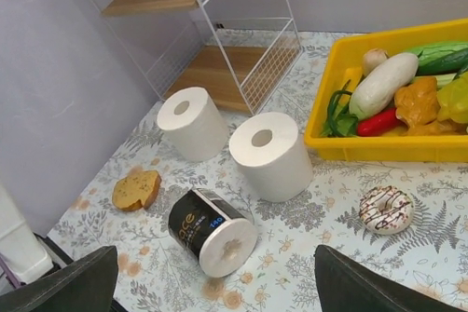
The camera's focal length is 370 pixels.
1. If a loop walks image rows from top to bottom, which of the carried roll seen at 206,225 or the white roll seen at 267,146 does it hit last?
the carried roll
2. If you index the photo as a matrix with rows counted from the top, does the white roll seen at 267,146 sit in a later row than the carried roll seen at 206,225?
no
